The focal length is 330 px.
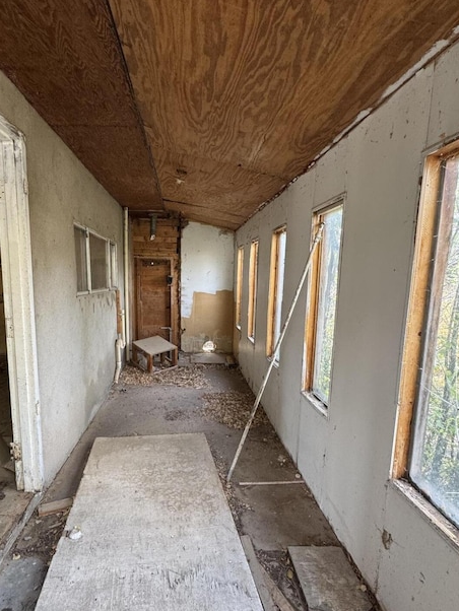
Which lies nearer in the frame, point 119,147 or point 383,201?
point 383,201

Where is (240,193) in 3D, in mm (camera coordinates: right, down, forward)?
(93, -1366, 4328)

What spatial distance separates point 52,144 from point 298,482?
3.45m

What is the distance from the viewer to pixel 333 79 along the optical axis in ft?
6.03

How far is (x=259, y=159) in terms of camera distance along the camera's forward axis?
10.1ft

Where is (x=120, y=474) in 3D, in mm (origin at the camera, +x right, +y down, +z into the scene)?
(-860, 1327, 2417)

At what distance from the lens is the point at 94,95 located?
2134 mm

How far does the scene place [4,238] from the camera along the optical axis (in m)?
2.05

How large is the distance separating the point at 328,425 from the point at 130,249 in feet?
18.5

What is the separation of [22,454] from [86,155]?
9.04 feet

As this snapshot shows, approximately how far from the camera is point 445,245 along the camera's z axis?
1600mm

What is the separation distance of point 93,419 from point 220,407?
1669 mm

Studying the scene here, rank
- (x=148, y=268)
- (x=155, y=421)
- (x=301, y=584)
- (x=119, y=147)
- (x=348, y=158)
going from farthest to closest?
(x=148, y=268)
(x=155, y=421)
(x=119, y=147)
(x=348, y=158)
(x=301, y=584)

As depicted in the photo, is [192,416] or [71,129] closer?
[71,129]

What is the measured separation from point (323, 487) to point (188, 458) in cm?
108

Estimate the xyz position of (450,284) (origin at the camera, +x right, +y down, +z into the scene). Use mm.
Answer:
(931, -75, 1561)

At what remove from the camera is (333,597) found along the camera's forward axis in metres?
1.74

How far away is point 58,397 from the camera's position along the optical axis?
262 centimetres

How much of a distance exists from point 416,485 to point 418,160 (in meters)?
1.51

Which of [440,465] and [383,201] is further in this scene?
[383,201]

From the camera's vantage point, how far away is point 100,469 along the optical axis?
8.09ft

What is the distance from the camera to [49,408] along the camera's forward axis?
241cm

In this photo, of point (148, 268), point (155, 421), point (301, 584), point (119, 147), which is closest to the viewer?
point (301, 584)
